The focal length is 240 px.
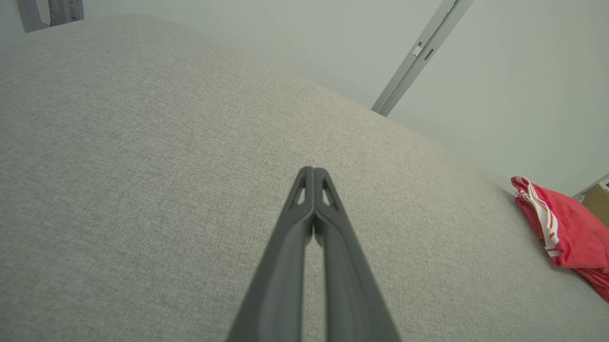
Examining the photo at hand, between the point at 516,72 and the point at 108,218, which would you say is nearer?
the point at 108,218

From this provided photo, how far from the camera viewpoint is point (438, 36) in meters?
0.63

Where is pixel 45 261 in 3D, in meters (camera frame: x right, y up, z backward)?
(-0.146, -0.052, -0.128)

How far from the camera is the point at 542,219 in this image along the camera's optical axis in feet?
1.16

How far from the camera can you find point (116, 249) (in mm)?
146

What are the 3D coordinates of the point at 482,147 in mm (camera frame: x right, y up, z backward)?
(642, 83, -833)

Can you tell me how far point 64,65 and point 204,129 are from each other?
0.490 feet

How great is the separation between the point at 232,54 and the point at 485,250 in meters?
0.45

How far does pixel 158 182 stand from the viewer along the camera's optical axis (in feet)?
0.59

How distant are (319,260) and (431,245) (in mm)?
135

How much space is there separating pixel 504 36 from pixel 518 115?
27.9 centimetres

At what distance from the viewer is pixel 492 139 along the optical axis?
80.6cm

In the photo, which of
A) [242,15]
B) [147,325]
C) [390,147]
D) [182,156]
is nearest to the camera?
[147,325]

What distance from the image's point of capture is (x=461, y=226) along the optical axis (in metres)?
0.29

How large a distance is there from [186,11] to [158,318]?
75.5cm

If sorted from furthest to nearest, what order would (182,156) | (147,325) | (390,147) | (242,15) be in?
(242,15), (390,147), (182,156), (147,325)

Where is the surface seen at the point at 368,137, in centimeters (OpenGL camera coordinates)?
(9.7, 5.0, -35.6)

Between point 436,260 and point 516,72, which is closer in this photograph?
point 436,260

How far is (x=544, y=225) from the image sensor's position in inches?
13.60

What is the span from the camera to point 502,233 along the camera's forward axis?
325 millimetres

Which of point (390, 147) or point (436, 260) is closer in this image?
point (436, 260)

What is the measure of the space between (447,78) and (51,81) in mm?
853

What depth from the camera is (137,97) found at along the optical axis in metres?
0.23
